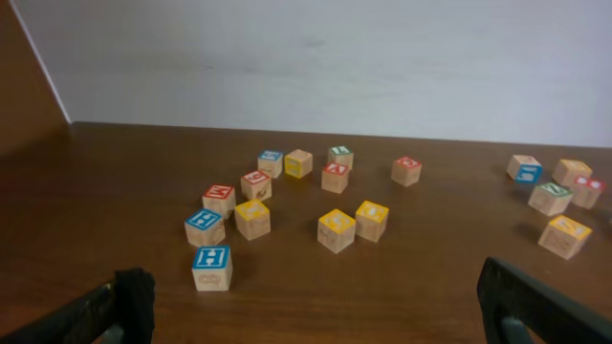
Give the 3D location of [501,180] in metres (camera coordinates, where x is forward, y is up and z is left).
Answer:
(0.482, -0.012, -0.305)

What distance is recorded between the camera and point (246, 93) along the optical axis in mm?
607

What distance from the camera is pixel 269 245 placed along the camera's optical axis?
13.77 inches

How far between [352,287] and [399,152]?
1.056 ft

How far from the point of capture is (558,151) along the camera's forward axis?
574mm

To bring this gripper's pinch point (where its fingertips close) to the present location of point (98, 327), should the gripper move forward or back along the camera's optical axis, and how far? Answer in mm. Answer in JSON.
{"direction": "back", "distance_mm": 25}

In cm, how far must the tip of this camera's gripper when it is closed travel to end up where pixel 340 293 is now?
21.9

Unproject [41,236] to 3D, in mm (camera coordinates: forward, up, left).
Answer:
(358, -75, 309)

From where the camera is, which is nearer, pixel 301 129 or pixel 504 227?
pixel 504 227

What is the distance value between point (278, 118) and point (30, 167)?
42.4cm

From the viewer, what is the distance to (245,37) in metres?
0.55

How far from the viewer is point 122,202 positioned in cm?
41.8

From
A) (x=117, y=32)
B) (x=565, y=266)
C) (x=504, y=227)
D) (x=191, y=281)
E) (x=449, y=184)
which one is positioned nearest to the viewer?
(x=191, y=281)

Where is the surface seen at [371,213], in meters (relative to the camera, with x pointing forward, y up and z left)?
(0.357, -0.047, -0.074)

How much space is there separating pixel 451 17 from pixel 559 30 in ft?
0.58

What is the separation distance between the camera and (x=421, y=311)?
279 millimetres

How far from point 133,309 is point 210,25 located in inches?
22.29

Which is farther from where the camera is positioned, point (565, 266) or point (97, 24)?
point (97, 24)

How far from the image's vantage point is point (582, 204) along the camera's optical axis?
0.42 metres

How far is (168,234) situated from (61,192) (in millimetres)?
204

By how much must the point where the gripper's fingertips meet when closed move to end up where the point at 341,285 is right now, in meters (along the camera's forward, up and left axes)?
(0.209, -0.077, -0.035)

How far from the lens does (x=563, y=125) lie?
1.930ft

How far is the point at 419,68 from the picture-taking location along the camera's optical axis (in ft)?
1.83

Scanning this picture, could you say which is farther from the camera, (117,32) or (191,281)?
(117,32)

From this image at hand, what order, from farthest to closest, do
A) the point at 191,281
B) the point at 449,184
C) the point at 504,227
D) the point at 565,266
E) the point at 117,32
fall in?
the point at 117,32 → the point at 449,184 → the point at 504,227 → the point at 565,266 → the point at 191,281

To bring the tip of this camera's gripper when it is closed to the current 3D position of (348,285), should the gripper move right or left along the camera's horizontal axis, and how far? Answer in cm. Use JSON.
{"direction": "right", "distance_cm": 4.2}

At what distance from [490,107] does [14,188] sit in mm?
793
